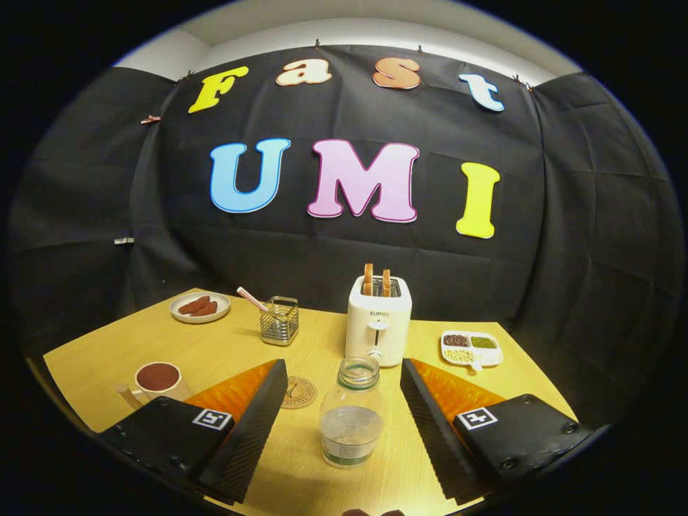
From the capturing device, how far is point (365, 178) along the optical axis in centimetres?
70.9

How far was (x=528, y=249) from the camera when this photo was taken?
2.304 ft

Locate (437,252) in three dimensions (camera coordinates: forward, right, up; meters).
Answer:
(0.727, 0.306, 0.022)

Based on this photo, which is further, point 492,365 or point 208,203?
point 208,203

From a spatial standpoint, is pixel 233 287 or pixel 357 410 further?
pixel 233 287

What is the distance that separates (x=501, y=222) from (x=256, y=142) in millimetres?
941

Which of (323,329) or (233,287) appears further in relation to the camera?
(233,287)

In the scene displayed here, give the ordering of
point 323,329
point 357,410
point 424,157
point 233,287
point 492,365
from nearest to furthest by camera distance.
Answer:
point 357,410
point 492,365
point 323,329
point 424,157
point 233,287

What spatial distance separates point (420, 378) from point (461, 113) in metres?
0.991

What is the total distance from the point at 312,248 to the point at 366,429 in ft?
2.122

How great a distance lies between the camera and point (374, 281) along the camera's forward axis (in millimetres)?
565

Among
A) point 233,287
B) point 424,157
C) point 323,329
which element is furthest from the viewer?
point 233,287

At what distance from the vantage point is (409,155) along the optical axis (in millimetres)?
690

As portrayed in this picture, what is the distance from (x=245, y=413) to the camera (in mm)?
73

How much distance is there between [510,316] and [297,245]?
0.887 metres

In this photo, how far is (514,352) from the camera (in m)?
0.426

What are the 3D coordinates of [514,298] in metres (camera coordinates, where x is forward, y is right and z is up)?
(0.738, 0.676, -0.176)

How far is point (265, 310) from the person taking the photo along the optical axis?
477mm

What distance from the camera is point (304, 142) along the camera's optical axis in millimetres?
709

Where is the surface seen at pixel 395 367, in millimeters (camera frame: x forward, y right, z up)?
(431, 108, -260)

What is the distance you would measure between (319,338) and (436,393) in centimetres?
49.8

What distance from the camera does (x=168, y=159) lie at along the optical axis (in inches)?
29.65

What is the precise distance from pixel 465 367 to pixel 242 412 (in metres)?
0.491
